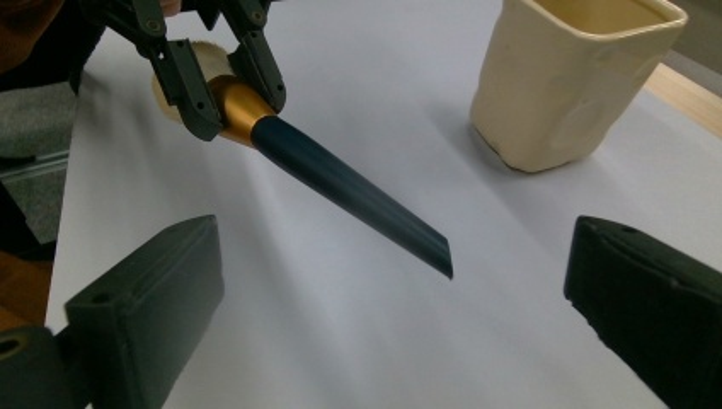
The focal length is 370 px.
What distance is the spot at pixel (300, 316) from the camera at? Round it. I'd estimate 21 cm.
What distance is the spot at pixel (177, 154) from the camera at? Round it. I'd estimate 29 cm.
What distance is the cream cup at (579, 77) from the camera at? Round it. I'd estimate 21 cm.
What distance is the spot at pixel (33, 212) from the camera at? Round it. I'd estimate 108 cm.
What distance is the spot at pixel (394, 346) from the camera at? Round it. I'd estimate 20 cm.
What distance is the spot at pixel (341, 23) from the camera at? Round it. I'd estimate 42 cm.
